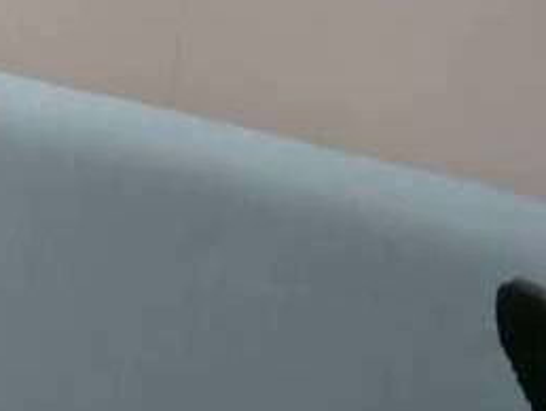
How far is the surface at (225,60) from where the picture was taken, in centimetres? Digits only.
45.3
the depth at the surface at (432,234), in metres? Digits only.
0.367
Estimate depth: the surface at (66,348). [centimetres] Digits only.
32.8
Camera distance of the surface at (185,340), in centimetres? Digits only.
34.1
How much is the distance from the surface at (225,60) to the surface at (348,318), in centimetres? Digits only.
16.4
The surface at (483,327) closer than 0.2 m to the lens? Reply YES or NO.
NO
